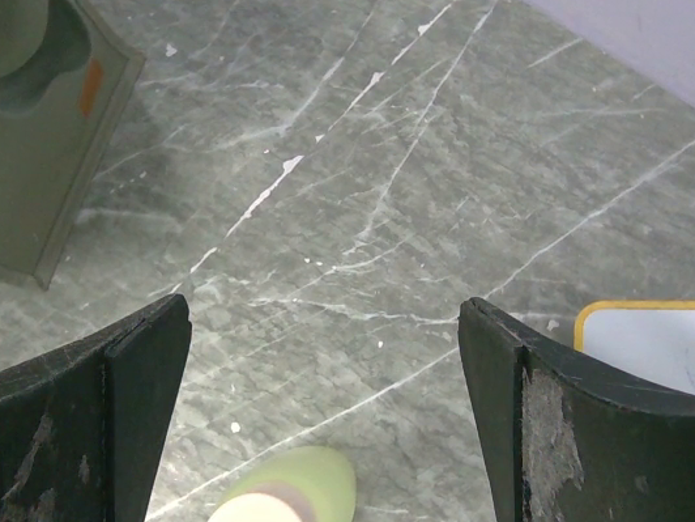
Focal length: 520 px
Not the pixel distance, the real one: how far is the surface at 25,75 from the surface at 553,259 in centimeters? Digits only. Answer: 41.3
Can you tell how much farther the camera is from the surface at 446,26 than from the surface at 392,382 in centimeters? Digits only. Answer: 8.9
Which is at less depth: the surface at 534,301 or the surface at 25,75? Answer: surface at 25,75
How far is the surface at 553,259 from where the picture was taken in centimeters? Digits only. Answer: 43.5
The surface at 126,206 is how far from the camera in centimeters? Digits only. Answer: 45.8
